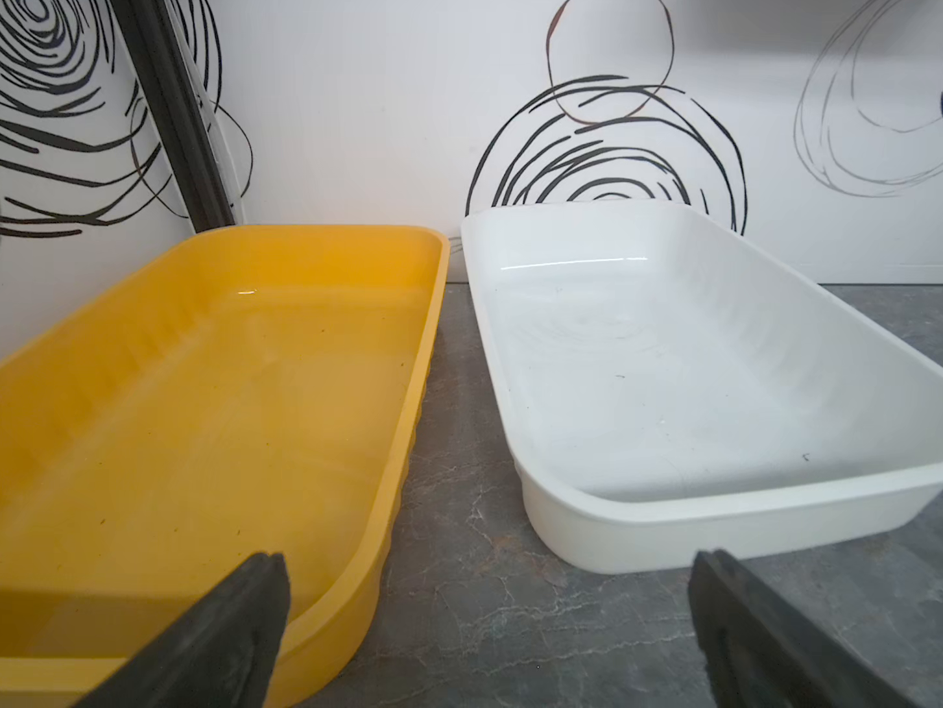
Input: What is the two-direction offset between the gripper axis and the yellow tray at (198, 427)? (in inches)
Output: left 8.0 inches, then down 4.5 inches
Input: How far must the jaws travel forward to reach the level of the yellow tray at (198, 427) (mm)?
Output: 181 millimetres
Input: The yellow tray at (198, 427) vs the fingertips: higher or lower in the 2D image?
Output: higher
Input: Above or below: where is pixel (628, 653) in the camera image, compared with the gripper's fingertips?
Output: below
